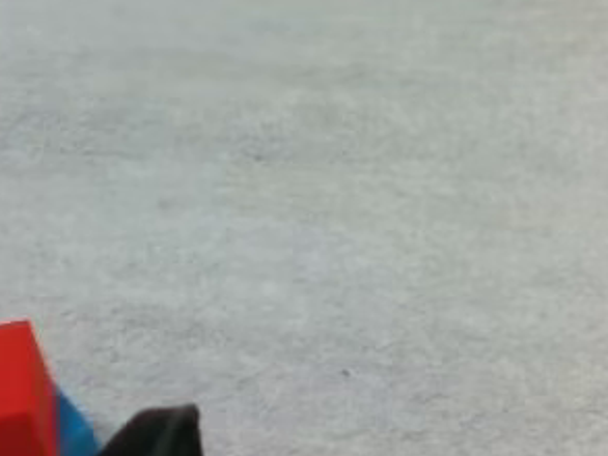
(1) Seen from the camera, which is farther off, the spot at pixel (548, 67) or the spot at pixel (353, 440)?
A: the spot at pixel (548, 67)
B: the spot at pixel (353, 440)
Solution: A
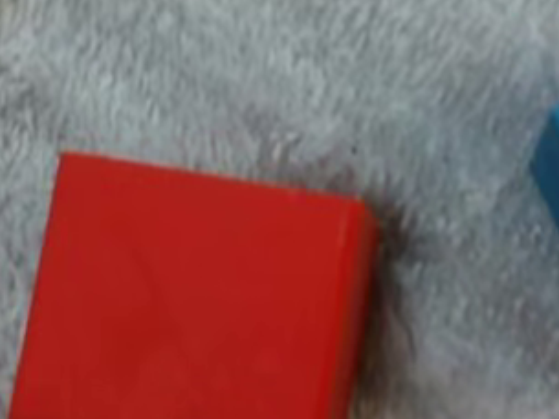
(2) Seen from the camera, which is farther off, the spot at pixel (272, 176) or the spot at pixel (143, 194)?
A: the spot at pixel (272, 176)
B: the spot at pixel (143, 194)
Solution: A
